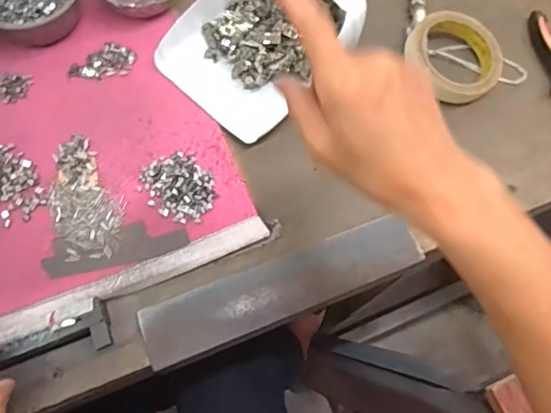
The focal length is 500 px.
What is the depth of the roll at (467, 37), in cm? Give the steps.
Opposite edges: (426, 15), (484, 95)
Actual size ~ 10.3 cm
Size in pixels = sqrt((484 - 426)**2 + (95 - 15)**2) = 99 px
Distance from the camera = focal length * actual size / size in pixels = 500 * 10.3 / 99 = 52.0 cm
